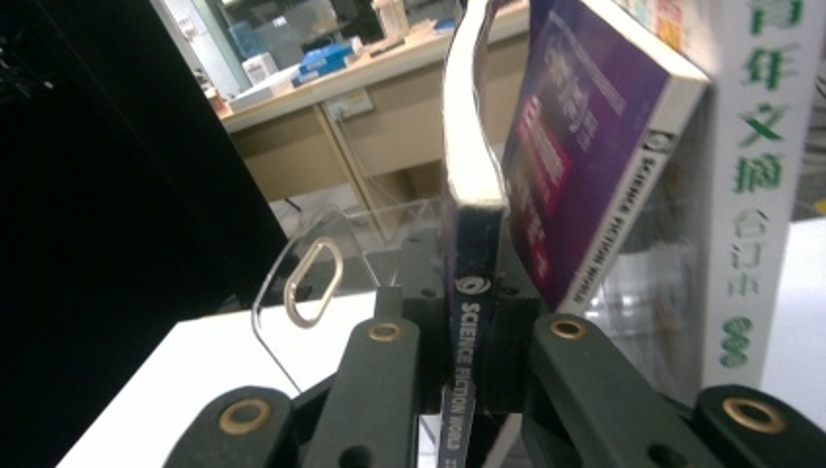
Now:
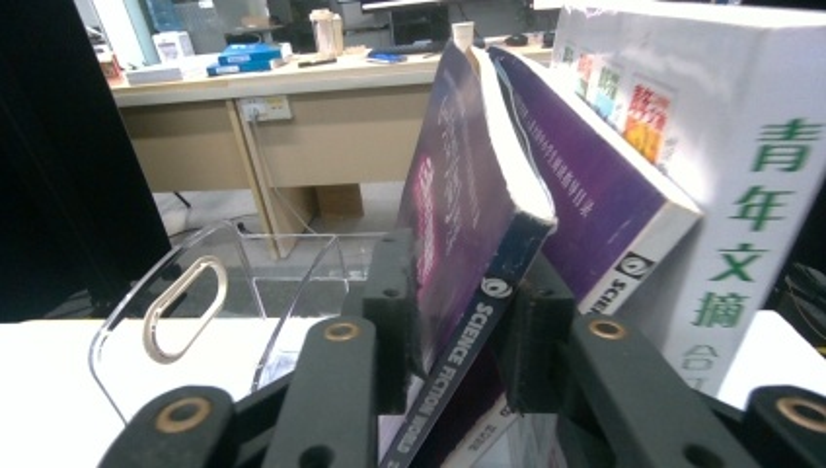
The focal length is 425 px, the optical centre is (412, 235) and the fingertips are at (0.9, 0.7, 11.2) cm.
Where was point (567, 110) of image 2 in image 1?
[603, 24]
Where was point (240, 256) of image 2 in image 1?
[349, 236]
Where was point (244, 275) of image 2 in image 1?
[355, 251]
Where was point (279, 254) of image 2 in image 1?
[385, 238]
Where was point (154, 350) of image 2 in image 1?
[297, 317]
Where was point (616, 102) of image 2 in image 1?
[647, 7]
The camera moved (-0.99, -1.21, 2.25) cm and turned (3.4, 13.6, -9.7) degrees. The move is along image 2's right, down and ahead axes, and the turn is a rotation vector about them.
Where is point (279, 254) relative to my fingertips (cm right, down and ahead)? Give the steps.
Match in image 1: (385, 238)
Lens distortion: small
With the camera's turn undone = (385, 238) rotated by (-3.4, -13.6, 9.7) degrees = (278, 250)
Shift in y = 250 - 254 = -4 px, too small to triangulate
Depth by eye ~ 32.5 cm
Right of the camera = (x - centre x) * depth / focal length = (279 - 412) * 32.5 / 425 = -10.2 cm
Down from the camera = (y - centre y) * depth / focal length = (254 - 235) * 32.5 / 425 = 1.5 cm
Offset = (right, down, depth) - fingertips = (-10.2, 1.5, 32.5) - (0.9, 0.7, 11.2) = (-11.1, 0.8, 21.3) cm
Between the fingers? no
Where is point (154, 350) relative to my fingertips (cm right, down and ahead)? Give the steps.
Match in image 1: (297, 317)
Lens distortion: small
With the camera's turn undone = (297, 317) rotated by (-3.4, -13.6, 9.7) degrees = (160, 321)
Shift in y = 321 - 350 = -29 px
Pixels from centre = 321 - 235 = 86 px
Depth = (focal length * move down - pixels from centre * move ahead) / shift = (425 * (-1.21) - 86 * 2.25) / (-29) = (-514.25 - 193.5) / (-29) = -707.75 / (-29) = 24.4 cm
Right of the camera ~ -15.0 cm
Down from the camera ~ 6.7 cm
Offset = (right, down, depth) - fingertips = (-15.0, 6.7, 24.4) - (0.9, 0.7, 11.2) = (-15.9, 6.0, 13.2) cm
Between the fingers? no
